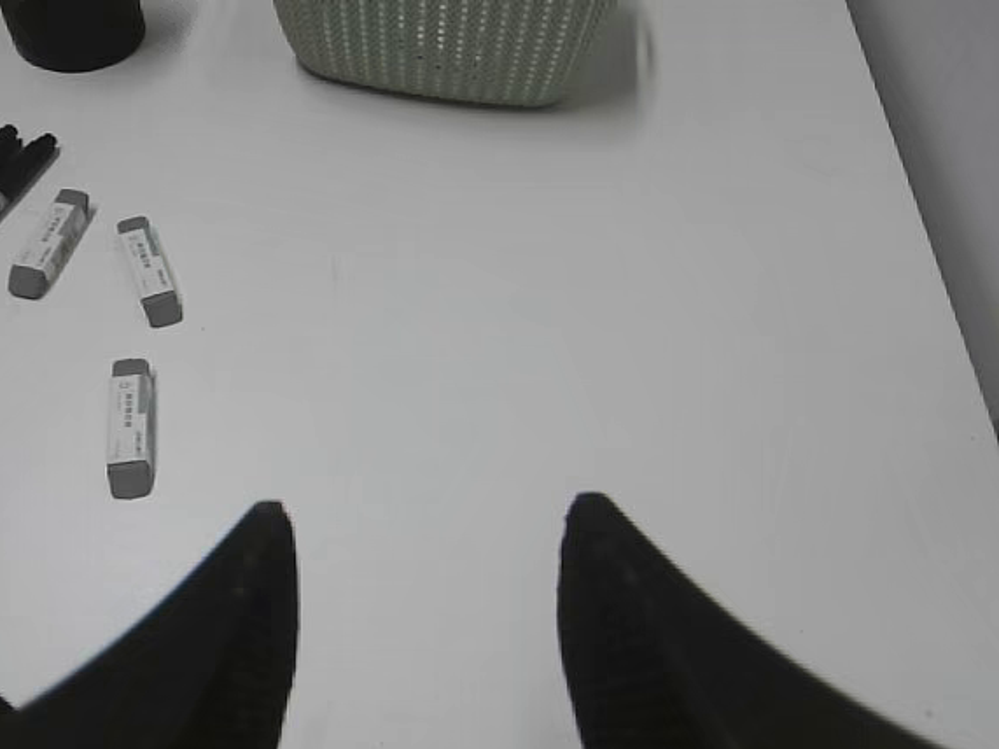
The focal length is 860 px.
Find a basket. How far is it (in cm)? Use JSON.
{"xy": [471, 51], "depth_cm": 45.4}
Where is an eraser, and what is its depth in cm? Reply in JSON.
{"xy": [153, 275], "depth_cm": 39.7}
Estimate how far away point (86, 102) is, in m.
0.471
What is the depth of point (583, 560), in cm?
10.6
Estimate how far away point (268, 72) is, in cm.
49.5
